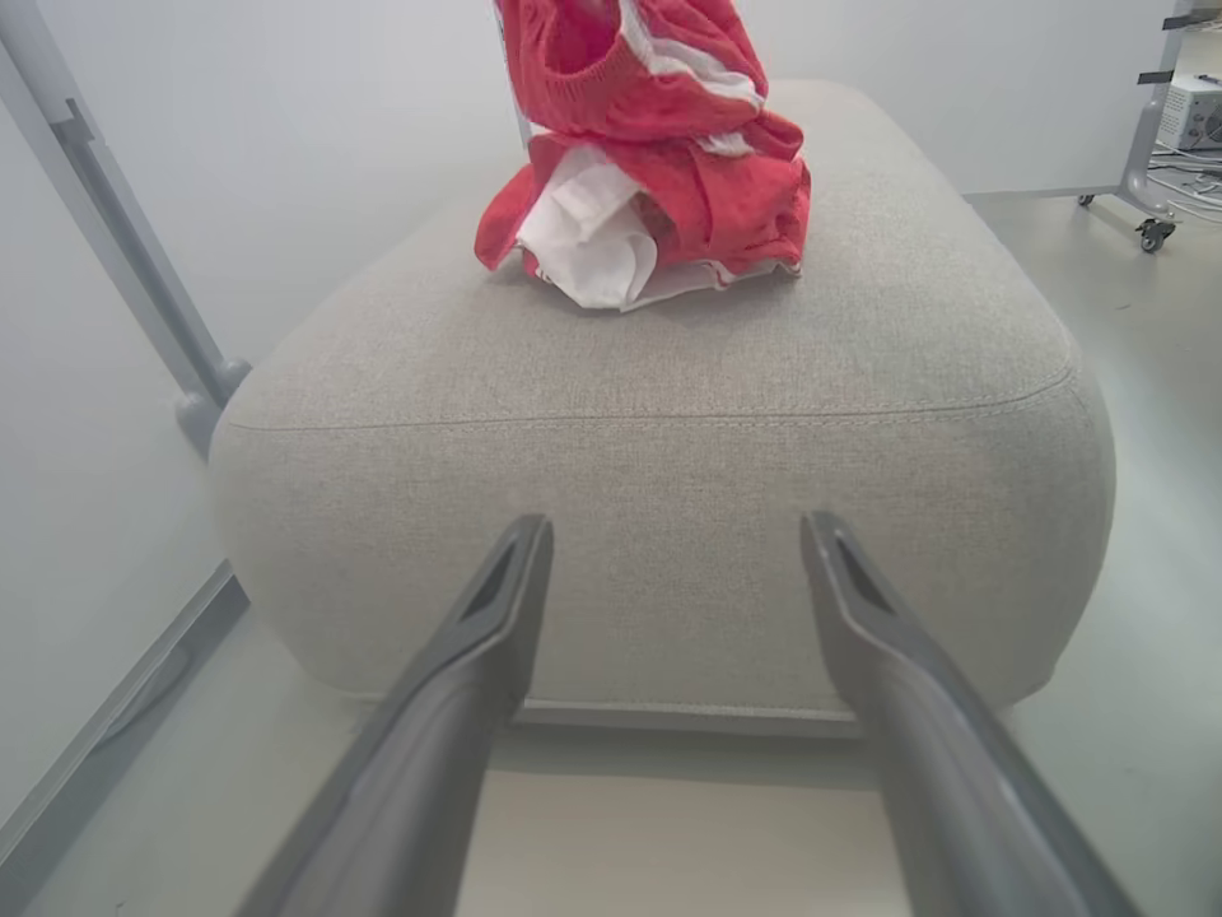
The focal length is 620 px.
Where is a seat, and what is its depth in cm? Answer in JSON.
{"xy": [661, 422], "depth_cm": 32.0}
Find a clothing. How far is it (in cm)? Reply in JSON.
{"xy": [651, 167], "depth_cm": 30.5}
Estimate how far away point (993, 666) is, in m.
0.369
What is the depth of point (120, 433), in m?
0.556
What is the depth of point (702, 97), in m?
0.302
